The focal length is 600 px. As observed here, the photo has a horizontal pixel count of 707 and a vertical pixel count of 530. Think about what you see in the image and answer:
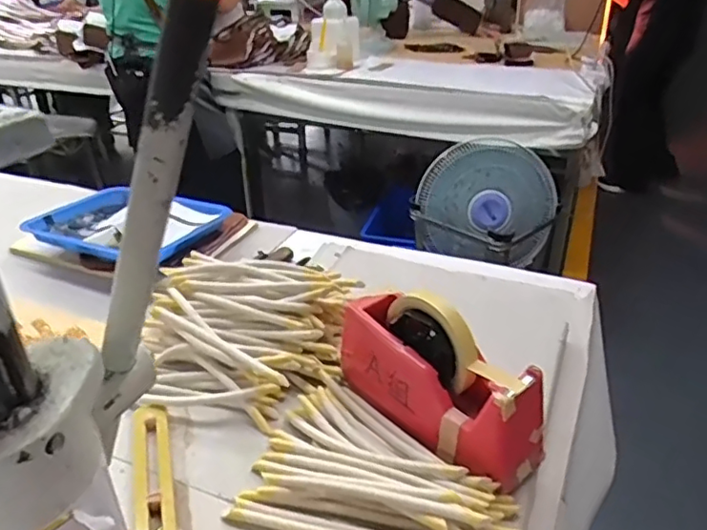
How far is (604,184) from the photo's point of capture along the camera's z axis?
2699 mm

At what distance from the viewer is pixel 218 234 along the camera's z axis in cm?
98.0

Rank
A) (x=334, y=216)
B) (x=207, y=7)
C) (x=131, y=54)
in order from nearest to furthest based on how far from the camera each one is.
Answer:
(x=207, y=7), (x=131, y=54), (x=334, y=216)

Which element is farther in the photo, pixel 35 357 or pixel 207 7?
pixel 35 357

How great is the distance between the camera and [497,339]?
34.07 inches

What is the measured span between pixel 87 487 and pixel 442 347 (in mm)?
345

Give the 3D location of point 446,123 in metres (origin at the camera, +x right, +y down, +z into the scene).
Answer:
(0.285, -0.437, 1.839)

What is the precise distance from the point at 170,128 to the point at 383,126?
5.797 ft

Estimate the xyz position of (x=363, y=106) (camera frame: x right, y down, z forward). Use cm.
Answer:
(3.4, -50.8, 190.8)

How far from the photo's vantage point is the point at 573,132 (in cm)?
170.6

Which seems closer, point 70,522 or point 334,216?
point 70,522

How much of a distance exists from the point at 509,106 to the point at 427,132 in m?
0.27

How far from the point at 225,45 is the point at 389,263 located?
1.44 metres

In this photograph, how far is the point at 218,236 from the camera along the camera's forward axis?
3.219 ft

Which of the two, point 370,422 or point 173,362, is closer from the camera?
point 370,422

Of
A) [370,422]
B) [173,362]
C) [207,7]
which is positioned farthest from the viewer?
[173,362]

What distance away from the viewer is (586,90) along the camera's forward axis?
178.2 centimetres

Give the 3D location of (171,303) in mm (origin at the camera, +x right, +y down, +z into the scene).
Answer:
(-199, 42, 653)

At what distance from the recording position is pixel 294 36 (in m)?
2.11

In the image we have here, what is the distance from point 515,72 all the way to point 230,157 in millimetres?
1006

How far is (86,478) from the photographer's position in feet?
0.72

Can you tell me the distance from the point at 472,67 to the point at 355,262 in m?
1.48

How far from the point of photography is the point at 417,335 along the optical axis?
531 mm
